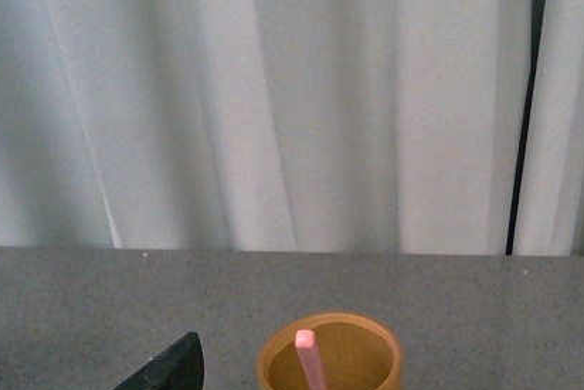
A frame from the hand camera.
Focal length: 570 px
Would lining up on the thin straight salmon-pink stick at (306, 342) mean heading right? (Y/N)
N
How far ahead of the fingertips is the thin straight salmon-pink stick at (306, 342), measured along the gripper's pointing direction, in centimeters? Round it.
9 cm
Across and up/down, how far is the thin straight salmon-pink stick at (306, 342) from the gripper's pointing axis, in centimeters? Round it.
left: 3 cm / down: 7 cm
